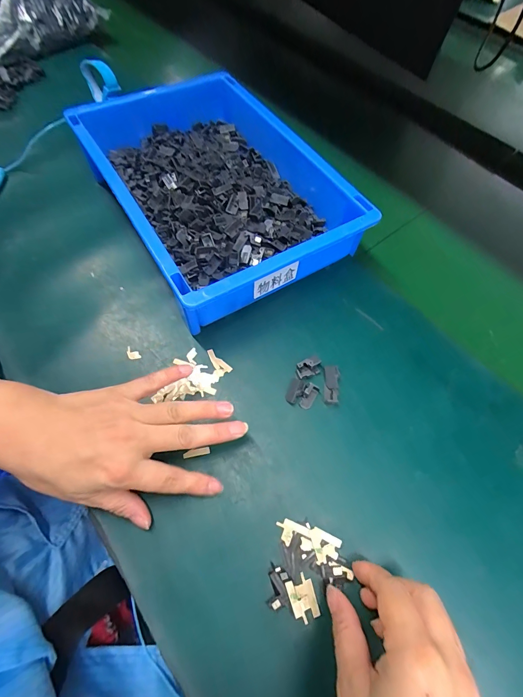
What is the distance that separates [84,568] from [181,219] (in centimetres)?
35.1

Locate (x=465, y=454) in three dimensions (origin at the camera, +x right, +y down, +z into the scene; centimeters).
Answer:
(17.1, 9.0, 27.9)

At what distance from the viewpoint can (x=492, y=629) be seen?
228 mm

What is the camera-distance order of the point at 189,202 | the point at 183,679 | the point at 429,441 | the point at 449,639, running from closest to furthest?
the point at 449,639, the point at 183,679, the point at 429,441, the point at 189,202

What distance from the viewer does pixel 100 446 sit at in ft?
0.74

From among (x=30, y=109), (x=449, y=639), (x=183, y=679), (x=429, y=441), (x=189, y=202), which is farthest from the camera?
(x=30, y=109)

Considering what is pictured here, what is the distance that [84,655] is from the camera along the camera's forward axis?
0.25 meters

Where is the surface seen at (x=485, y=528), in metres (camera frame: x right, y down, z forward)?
(0.172, 0.139, 0.255)

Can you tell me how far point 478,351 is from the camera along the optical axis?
330 millimetres

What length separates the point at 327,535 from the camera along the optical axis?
0.25 metres

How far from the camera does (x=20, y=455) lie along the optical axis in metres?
0.21

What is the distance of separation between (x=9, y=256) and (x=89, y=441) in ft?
0.96

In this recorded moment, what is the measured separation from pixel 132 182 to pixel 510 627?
53.3 cm

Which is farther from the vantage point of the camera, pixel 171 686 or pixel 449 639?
pixel 171 686

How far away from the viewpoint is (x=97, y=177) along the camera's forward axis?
1.435 feet

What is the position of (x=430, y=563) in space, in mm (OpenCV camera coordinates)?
(124, 158, 243)

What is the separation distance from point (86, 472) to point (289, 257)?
0.740 feet

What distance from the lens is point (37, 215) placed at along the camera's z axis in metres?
0.40

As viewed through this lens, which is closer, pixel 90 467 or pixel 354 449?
pixel 90 467

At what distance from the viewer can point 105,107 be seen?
0.39 meters

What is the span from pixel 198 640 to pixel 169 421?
0.15 m

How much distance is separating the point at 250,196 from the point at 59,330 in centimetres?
24.7

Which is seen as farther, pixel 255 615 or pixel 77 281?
pixel 77 281
